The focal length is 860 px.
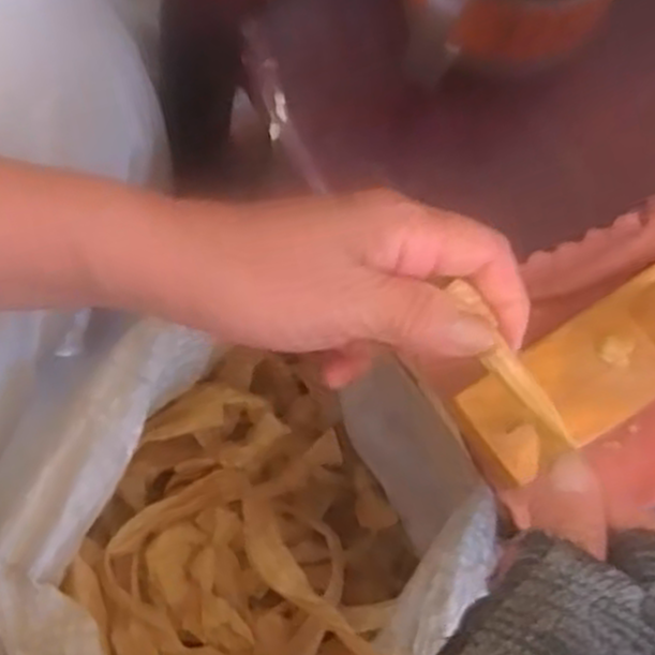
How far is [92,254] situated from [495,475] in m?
0.198

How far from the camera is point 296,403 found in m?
0.605

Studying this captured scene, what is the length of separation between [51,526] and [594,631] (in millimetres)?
257

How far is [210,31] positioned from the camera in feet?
1.548

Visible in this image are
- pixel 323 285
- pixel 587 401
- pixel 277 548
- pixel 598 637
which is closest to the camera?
pixel 598 637

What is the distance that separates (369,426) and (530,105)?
23.4 centimetres

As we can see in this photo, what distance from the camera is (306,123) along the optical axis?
0.428 metres

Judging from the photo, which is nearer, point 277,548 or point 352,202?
point 352,202

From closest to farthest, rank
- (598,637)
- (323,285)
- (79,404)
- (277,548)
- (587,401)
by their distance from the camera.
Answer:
(598,637), (323,285), (587,401), (79,404), (277,548)

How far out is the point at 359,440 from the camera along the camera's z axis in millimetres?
591

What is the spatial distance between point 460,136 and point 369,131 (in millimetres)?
41

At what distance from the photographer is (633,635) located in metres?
0.255

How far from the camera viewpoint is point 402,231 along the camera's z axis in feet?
1.002

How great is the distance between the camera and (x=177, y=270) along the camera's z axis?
290 mm

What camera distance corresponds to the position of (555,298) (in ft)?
1.333

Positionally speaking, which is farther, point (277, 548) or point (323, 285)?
point (277, 548)

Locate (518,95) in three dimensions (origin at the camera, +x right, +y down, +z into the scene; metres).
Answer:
(0.084, -0.105, 0.433)

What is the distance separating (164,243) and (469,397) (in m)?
0.151

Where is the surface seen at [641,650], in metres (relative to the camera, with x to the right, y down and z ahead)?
(0.087, 0.092, 0.254)

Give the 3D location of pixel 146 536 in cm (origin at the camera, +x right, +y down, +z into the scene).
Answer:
(-11.3, 13.1, 51.6)

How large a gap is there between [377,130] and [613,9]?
0.432ft

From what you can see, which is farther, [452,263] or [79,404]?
[79,404]

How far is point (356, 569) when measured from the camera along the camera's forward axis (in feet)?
1.891
